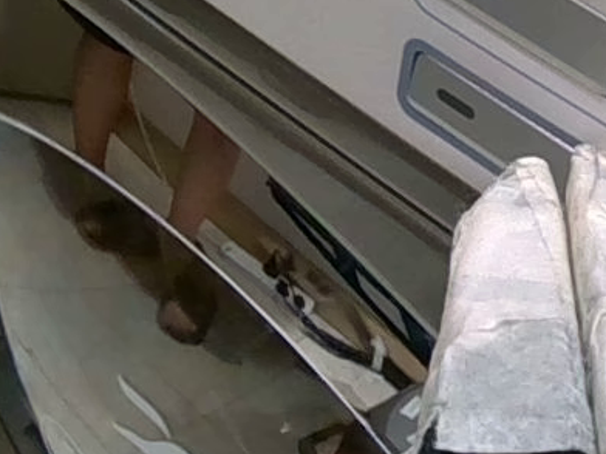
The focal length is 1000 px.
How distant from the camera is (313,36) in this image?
16.1cm

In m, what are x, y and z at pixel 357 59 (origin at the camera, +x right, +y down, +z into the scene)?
(0.008, -0.026, 0.155)

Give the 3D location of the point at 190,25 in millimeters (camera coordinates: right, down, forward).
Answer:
(-19, -35, 182)

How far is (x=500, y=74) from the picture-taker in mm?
137

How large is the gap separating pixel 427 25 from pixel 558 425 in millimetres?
73

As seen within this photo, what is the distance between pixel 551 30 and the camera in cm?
12.5

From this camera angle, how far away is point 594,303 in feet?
0.331

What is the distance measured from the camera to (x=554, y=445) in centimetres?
8.3

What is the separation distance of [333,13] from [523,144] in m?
0.037

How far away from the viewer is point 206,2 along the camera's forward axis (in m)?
0.176

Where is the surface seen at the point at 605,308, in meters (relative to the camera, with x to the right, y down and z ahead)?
(0.030, 0.008, 0.098)

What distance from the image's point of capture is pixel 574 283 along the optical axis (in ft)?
0.345

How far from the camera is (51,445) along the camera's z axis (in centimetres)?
61.0

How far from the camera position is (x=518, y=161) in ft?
0.440
